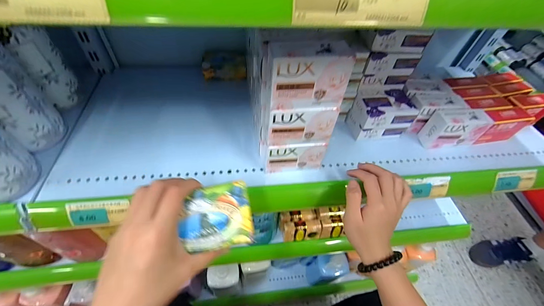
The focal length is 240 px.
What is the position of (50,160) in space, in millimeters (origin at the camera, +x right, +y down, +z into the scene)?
(-344, 11, 379)

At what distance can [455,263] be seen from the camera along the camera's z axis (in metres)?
1.118

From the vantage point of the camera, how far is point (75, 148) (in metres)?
0.400

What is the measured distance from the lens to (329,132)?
1.086 ft

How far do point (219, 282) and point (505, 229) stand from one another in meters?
1.467

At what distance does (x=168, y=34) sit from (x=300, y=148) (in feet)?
1.359

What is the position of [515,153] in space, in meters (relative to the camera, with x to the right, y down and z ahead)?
(0.511, 0.001, 0.511)

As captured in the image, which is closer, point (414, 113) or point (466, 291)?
point (414, 113)

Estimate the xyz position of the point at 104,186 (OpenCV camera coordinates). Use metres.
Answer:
(-0.247, 0.050, 0.360)

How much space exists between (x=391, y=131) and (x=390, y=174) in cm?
14.3

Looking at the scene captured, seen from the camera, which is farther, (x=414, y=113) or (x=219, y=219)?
(x=414, y=113)

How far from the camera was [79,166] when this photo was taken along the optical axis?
378 mm

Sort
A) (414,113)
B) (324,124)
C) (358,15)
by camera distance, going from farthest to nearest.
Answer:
(414,113)
(324,124)
(358,15)

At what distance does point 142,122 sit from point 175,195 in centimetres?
28.4

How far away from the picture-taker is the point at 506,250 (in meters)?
1.113

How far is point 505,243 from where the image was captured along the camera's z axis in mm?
1122

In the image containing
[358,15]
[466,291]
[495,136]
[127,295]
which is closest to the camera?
[358,15]

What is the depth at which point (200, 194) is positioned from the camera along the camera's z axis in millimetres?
247

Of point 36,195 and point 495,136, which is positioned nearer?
point 36,195

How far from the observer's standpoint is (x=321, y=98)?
0.945ft

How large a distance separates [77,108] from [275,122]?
0.393m

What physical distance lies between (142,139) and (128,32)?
0.259 metres

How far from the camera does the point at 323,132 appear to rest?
1.086 ft
